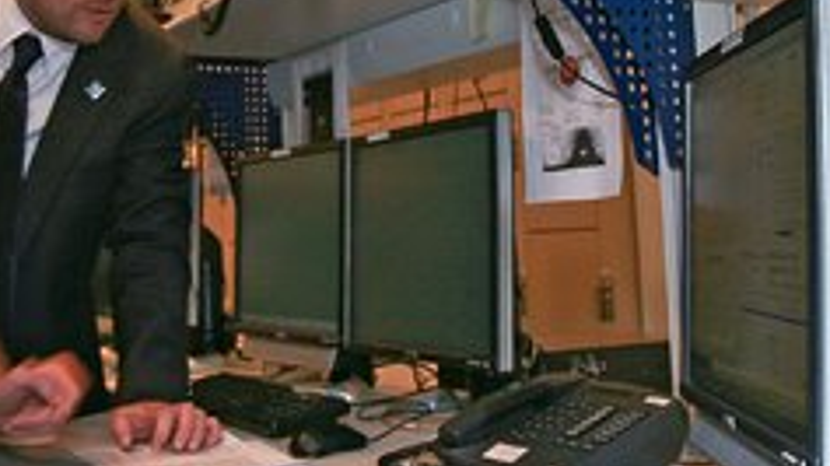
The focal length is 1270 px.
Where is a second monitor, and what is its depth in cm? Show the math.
Location: (436, 247)
Endpoints: (432, 124), (439, 380)
Apparent span = √((439 - 432)² + (380 - 124)²) = 256 px
True span ≈ 29.9 cm
Distance = focal length · true span / apparent span = 1270 · 29.9 / 256 = 148.3 cm
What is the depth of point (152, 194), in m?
1.76
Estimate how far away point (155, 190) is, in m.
1.77
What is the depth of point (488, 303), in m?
1.37
